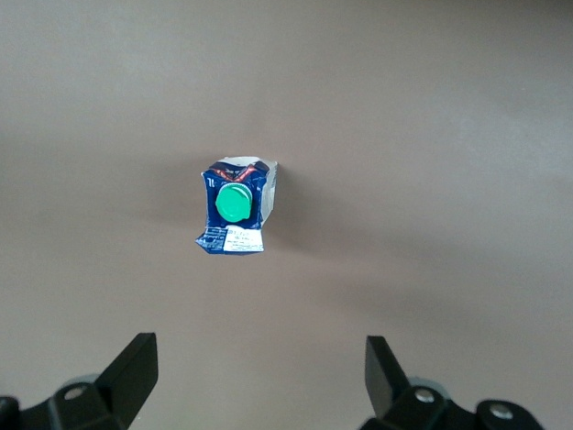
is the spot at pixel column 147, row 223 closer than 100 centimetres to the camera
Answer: Yes
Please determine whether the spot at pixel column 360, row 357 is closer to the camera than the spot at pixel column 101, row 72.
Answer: No
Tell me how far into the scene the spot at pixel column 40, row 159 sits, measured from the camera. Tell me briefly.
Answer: Roughly 50.6 centimetres.
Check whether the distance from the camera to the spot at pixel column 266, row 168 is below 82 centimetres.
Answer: Yes
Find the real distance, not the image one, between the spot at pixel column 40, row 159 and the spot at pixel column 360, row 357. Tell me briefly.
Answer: approx 56.5 centimetres
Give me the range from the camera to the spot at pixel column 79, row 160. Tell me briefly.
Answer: 50.5 centimetres from the camera.
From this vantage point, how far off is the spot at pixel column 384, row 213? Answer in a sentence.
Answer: I'd say 51.5 centimetres.
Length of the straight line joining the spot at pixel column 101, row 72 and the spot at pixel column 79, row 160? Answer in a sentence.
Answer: My estimate is 12.7 centimetres.
